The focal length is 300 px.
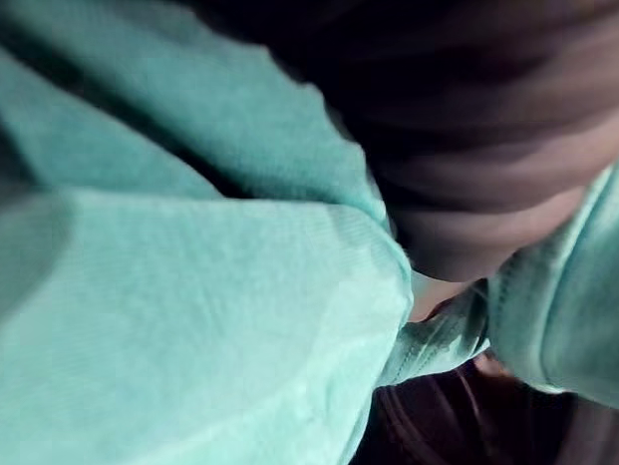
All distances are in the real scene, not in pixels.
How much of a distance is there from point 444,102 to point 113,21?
6.4cm

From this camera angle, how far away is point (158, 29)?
61 millimetres

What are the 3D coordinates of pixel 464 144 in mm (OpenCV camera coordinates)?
(32, -18, 63)

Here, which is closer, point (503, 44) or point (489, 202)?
point (503, 44)

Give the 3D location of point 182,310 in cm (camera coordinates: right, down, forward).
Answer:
(-2.5, 1.6, 6.0)

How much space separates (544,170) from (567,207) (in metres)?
0.028

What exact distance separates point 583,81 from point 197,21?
6.7cm

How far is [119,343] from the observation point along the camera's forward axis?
0.171 ft

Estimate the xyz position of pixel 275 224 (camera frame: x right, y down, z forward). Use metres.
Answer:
(-0.007, -0.002, 0.066)

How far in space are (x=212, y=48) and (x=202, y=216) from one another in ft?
0.110

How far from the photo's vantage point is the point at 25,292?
4.2cm

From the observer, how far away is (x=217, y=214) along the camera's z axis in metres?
0.067

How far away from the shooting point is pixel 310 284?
0.226 ft

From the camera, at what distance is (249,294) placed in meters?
0.068

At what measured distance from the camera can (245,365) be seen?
0.065m

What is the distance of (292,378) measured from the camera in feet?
0.231

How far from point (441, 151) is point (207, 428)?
75mm

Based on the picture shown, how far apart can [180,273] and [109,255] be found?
0.050ft

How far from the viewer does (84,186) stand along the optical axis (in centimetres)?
5.0

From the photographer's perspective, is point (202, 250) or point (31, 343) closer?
point (31, 343)
